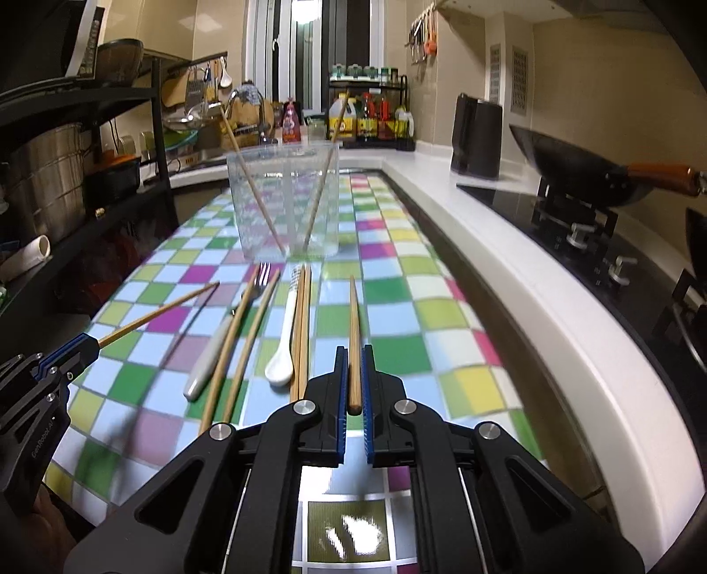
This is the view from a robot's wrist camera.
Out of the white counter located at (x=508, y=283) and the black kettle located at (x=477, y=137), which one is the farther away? black kettle
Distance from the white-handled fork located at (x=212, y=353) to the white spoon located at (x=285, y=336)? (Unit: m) 0.071
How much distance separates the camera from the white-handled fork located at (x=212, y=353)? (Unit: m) 0.213
